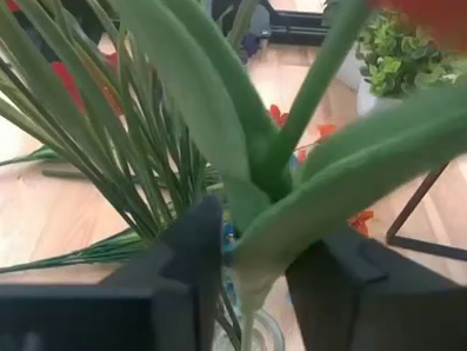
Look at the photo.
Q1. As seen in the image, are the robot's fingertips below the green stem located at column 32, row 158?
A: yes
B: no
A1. A

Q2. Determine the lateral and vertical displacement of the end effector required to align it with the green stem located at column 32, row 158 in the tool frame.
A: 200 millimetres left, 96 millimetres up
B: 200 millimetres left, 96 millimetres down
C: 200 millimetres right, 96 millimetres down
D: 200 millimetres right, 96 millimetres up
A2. B

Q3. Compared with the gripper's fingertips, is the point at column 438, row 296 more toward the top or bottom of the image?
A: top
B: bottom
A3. B

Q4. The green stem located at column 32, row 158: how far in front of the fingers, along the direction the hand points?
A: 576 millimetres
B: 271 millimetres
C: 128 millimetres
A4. B

